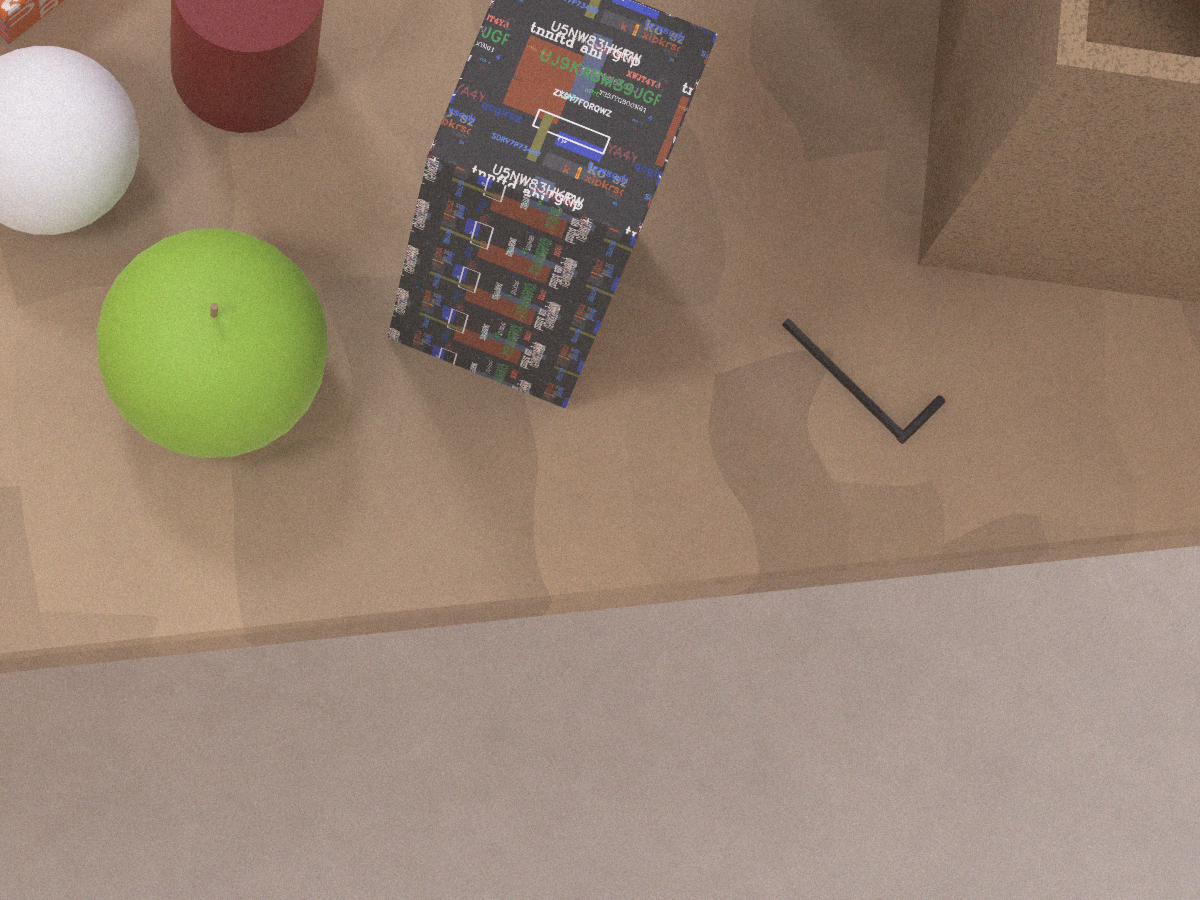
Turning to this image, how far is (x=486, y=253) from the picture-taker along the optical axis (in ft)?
3.94

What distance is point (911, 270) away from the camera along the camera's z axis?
1.36m

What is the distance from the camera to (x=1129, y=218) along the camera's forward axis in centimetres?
129.0

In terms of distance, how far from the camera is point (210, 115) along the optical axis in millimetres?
1337

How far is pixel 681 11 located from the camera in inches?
54.29

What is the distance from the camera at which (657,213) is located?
1.36 m

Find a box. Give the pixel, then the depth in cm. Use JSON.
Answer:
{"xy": [543, 185], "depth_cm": 113.5}

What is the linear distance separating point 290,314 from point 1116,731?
1.11m

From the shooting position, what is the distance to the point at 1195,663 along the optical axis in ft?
7.49

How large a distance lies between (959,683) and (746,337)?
0.94 m

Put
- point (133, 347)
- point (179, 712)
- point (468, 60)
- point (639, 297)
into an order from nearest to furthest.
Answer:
point (468, 60)
point (133, 347)
point (639, 297)
point (179, 712)

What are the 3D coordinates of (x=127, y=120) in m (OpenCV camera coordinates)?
(-0.166, -0.116, 1.293)

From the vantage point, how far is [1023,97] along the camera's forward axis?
1.20 m

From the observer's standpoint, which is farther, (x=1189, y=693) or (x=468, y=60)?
(x=1189, y=693)

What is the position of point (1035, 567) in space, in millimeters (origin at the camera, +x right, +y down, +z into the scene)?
(270, 73, 2285)

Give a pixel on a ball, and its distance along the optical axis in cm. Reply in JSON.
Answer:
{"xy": [62, 140], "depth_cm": 127.3}

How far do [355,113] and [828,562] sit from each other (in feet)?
0.79

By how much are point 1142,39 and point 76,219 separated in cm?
40.9

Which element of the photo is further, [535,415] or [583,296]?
[535,415]
